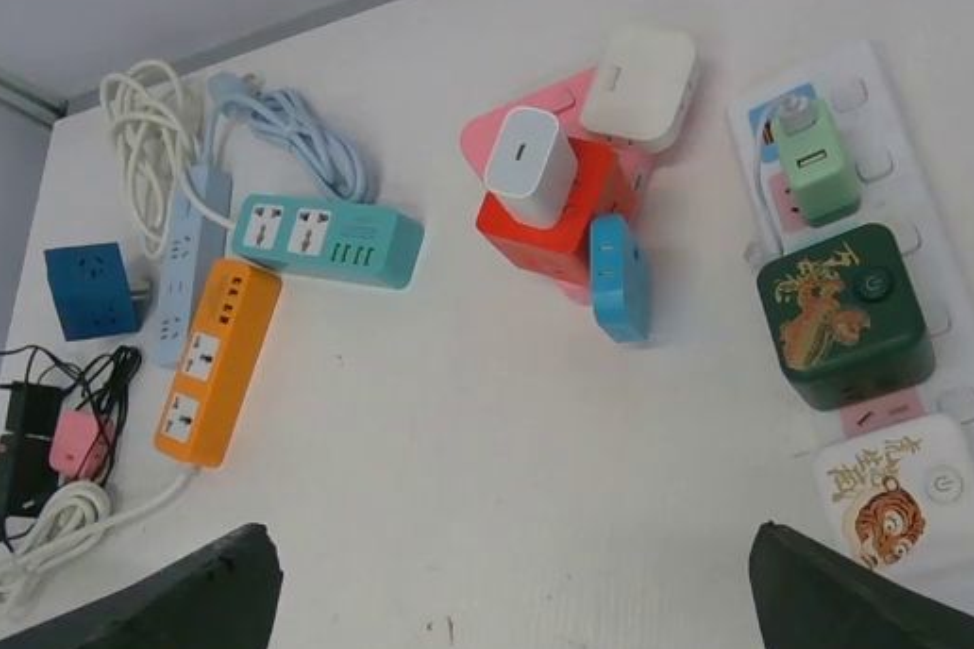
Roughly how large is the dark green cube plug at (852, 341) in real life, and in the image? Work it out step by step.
Physical size ≈ 7.0 cm
Edge pixels: (821, 242), (870, 399)
Size in the image = √((870 - 821)² + (399 - 242)²) = 164 px
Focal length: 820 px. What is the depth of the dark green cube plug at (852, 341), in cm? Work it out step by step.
Depth = focal length × physical size / size in the image = 820 × 7.0 / 164 = 35.0 cm
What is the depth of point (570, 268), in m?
0.43
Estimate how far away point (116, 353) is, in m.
0.71
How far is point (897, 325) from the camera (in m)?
0.31
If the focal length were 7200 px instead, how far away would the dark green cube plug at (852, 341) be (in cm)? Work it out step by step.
Depth = focal length × physical size / size in the image = 7200 × 7.0 / 164 = 307.3 cm
